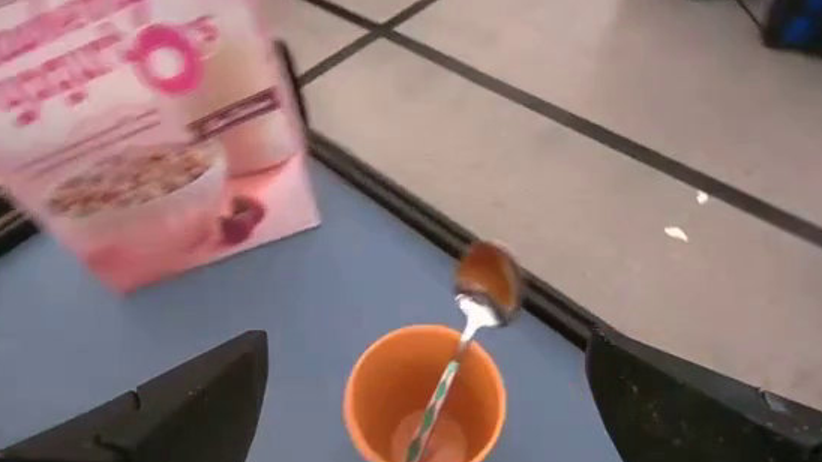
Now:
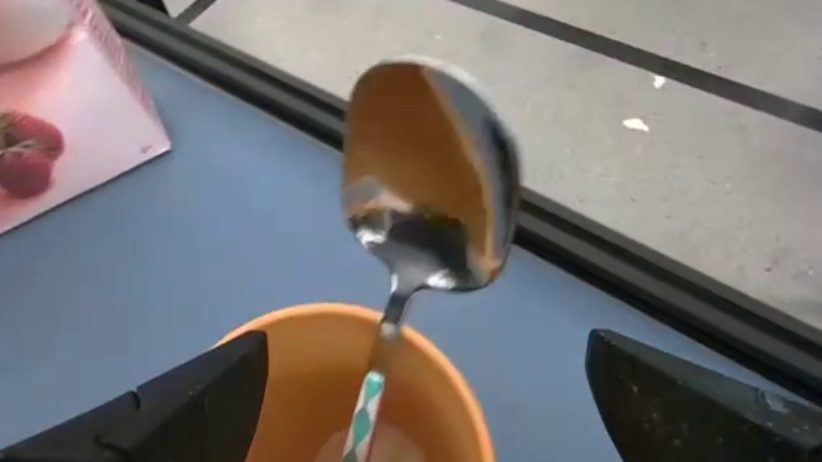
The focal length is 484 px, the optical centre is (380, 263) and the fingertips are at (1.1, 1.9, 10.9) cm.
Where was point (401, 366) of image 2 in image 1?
[467, 363]
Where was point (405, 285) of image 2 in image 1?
[474, 324]
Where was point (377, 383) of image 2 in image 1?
[454, 367]
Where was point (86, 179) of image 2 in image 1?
[268, 236]
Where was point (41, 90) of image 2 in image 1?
[263, 186]
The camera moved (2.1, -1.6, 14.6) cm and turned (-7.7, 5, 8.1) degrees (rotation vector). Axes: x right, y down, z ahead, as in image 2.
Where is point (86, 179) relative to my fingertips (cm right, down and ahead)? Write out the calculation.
Same point in image 1: (268, 236)
Lens distortion: small
With the camera's turn undone = (268, 236) rotated by (7.7, -5, -8.1) degrees = (213, 188)
Disparity in x = 213 − 86 = 127 px
Pixels from centre = 213 − 380 = -167 px
Depth = (focal length × move right − pixels from centre × move ahead) / disparity = (484 × 2.1 − (-167) × 14.6) / 127 = (1016.4 − (-2438.2)) / 127 = 3454.6 / 127 = 27.2 cm
Right of the camera ≈ -16.7 cm
Down from the camera ≈ -4.8 cm
From the fingertips = (right, down, depth) − fingertips = (-16.7, -4.8, 27.2) − (1.1, 1.9, 10.9) = (-17.8, -6.7, 16.3) cm
Between the fingers? no
